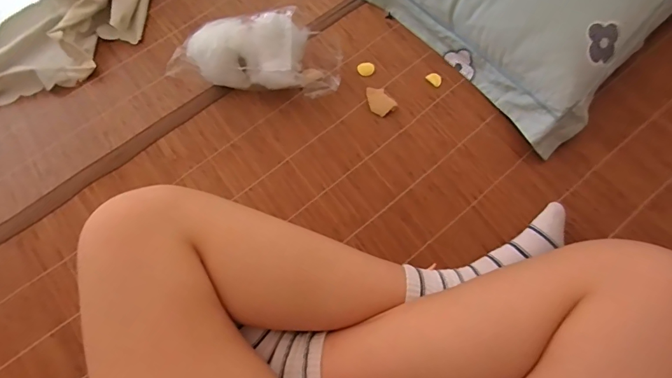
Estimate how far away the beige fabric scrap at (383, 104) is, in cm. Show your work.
Edges: (366, 88), (390, 112)
Real size ≈ 5.0 cm
Size in pixels = √((390 − 366)² + (112 − 88)²) = 34 px
Focal length ≈ 390 px
Depth = focal length × real size ÷ size in pixels = 390 × 5.0 ÷ 34 = 57.4 cm
